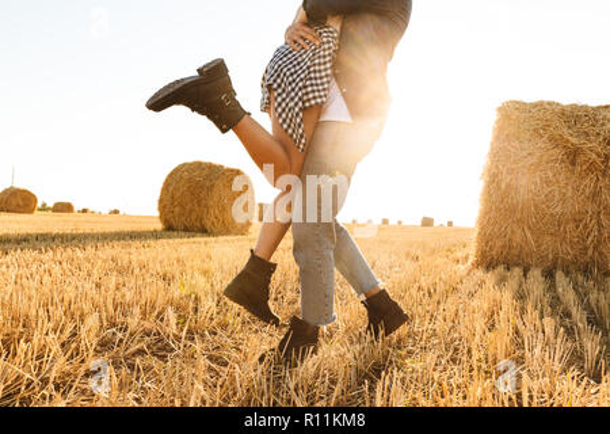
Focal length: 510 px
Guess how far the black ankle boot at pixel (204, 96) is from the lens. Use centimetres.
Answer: 161.8 centimetres
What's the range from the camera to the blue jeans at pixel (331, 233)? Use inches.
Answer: 61.4 inches
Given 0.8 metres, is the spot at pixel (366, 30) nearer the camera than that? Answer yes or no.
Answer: no
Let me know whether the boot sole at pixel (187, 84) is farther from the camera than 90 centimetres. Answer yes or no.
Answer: yes
